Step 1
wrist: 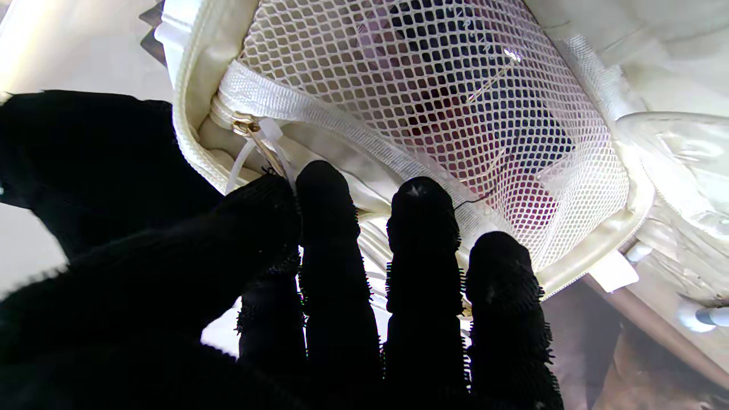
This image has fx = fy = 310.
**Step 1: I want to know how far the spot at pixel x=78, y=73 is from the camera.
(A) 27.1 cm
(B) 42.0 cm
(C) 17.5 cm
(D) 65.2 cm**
(D)

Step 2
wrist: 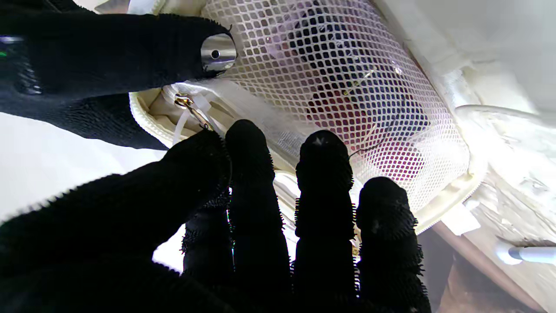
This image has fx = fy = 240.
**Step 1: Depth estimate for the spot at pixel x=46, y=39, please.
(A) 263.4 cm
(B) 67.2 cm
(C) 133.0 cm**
(B)

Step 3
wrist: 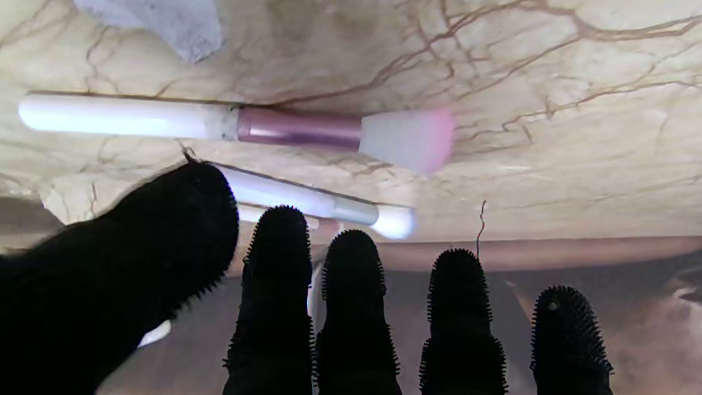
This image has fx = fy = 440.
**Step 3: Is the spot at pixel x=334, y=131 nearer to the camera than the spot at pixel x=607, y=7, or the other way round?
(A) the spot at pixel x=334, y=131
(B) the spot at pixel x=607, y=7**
(B)

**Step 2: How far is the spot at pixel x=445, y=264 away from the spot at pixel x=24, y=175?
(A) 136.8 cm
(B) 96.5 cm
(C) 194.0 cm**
(B)

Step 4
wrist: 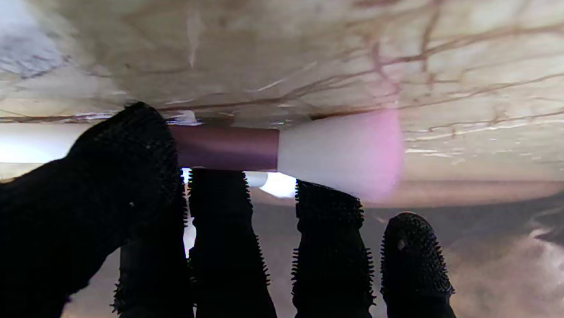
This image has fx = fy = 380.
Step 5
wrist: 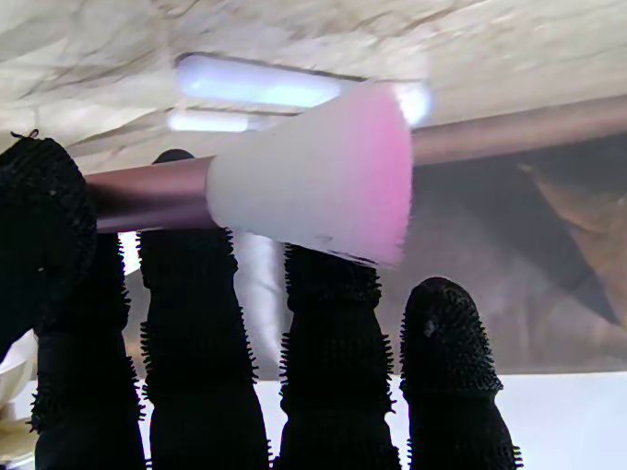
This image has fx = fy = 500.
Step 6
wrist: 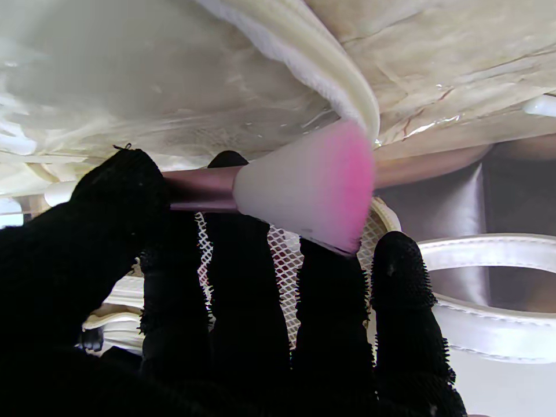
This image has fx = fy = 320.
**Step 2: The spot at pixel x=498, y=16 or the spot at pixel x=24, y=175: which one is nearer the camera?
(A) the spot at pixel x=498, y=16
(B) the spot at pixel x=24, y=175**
(A)

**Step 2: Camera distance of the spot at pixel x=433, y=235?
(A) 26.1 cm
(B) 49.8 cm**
(B)

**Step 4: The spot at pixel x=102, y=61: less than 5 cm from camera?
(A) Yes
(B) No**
(B)

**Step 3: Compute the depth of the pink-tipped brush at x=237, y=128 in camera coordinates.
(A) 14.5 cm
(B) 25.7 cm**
(A)

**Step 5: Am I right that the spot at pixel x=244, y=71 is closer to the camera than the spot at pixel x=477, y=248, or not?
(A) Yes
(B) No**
(A)

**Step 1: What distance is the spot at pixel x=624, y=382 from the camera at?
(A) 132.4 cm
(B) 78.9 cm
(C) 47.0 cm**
(C)

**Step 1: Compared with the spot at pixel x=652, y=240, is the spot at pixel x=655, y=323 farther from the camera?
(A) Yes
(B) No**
(A)

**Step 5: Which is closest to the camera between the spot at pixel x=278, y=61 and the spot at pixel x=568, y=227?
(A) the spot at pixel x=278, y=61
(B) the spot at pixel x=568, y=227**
(A)

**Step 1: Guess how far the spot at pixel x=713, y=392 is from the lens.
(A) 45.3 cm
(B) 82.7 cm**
(A)

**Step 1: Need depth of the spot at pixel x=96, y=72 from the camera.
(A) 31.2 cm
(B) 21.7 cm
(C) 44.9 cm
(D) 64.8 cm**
(D)

